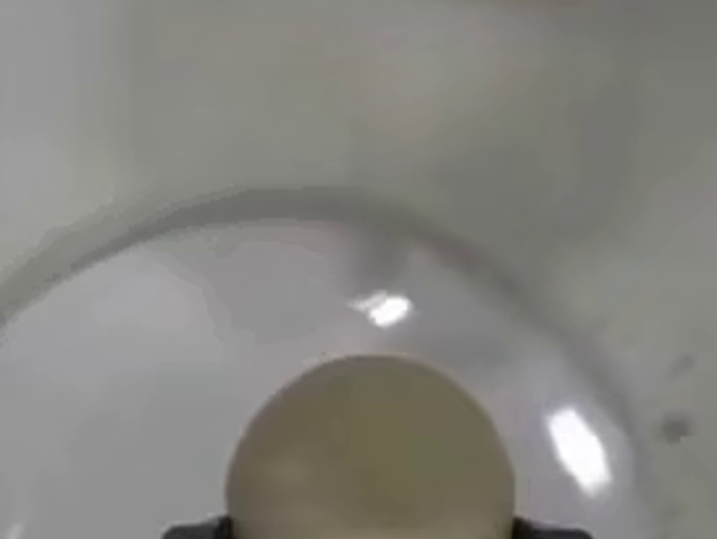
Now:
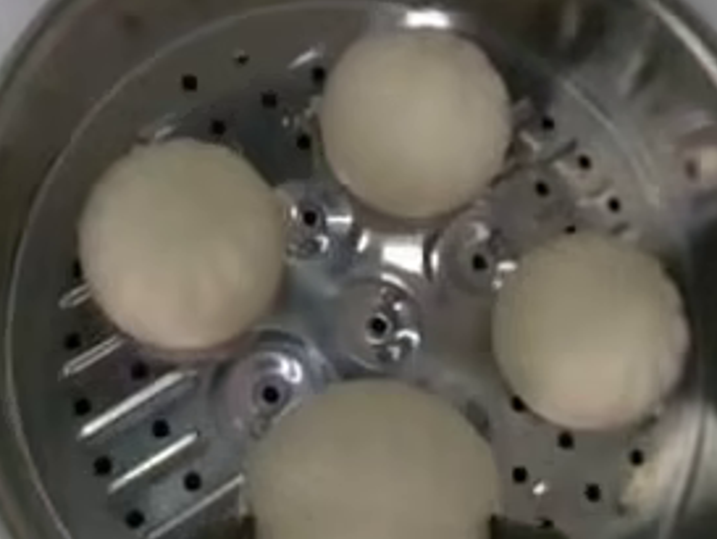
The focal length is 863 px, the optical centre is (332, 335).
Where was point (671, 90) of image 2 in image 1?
out of view
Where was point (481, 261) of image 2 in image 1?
out of view
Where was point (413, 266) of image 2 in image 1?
out of view
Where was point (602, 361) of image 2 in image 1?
out of view
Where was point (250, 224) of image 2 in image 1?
out of view
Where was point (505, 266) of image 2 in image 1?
out of view
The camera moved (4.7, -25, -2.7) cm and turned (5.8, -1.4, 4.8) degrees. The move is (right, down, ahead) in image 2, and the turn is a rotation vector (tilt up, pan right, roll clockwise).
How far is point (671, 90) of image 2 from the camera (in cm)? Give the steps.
Same point in image 1: out of view, so can't triangulate
Depth ≈ 32.6 cm
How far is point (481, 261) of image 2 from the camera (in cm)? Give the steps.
Same point in image 1: out of view, so can't triangulate
Depth ≈ 35.4 cm
